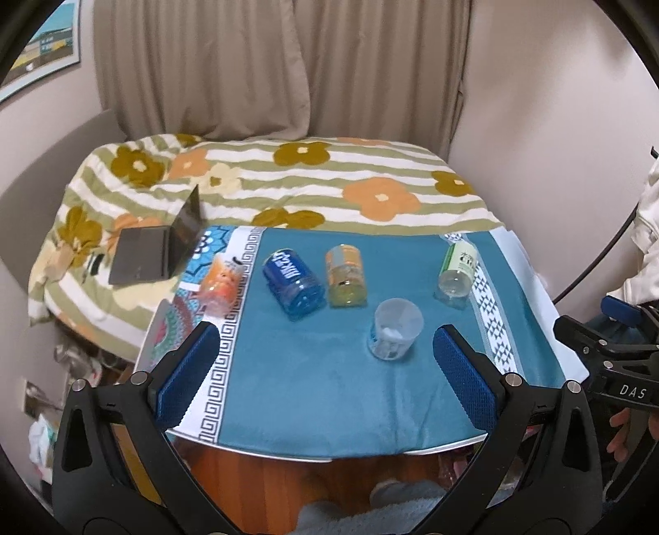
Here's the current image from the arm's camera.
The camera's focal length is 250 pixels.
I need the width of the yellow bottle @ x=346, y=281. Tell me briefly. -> roughly 5 centimeters
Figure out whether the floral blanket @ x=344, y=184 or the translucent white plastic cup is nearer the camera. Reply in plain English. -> The translucent white plastic cup, by the look of it.
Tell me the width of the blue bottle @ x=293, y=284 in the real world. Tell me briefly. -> Approximately 7 centimeters.
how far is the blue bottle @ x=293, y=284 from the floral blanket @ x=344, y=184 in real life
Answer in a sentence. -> That's roughly 70 centimeters.
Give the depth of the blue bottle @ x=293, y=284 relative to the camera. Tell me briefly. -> Somewhere near 34 centimeters.
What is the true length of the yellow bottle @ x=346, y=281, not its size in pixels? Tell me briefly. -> Roughly 10 centimeters.
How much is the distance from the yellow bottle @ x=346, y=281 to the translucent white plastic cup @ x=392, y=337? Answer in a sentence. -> My estimate is 11 centimeters.
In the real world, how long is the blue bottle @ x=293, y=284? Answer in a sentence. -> That's around 10 centimeters.
